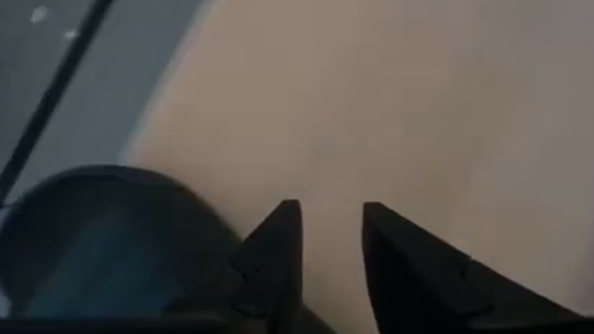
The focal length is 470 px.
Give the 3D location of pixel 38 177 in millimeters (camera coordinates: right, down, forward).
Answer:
(-833, 34, 1481)

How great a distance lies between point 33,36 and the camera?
152.7cm

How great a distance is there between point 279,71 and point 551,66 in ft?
0.62

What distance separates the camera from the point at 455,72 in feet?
1.05

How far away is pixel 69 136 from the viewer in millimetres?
1451

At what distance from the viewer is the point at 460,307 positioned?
0.06m

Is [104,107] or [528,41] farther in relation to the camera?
[104,107]

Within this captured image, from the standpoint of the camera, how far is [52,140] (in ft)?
4.83

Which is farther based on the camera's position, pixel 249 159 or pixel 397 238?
pixel 249 159

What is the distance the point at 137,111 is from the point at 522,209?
1.26m

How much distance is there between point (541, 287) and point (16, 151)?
1.64m

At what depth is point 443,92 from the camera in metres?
0.32

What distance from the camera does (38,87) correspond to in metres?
1.51

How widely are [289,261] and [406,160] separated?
0.27 metres

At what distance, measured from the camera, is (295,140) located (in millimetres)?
354

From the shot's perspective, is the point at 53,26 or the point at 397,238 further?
the point at 53,26

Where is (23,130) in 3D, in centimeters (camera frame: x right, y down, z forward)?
(-90.4, -12.1, 151.3)

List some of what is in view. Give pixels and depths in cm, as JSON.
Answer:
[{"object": "little open", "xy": [328, 248], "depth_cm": 34.1}]
